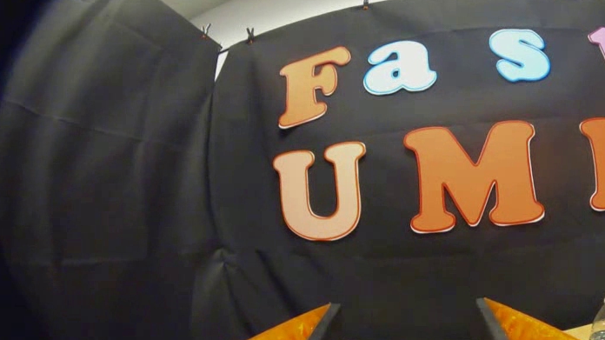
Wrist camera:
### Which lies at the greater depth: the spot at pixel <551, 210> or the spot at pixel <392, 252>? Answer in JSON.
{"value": "spot at pixel <392, 252>"}

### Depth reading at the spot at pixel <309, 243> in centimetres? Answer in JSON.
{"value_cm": 80.1}

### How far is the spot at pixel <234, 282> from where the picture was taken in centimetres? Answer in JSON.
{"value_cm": 83.6}

